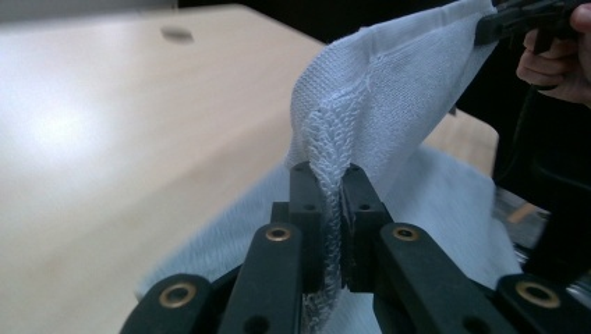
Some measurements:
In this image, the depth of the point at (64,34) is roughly 393 mm.
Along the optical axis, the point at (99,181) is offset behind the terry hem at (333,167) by 142 mm.
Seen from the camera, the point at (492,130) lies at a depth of 525 mm.
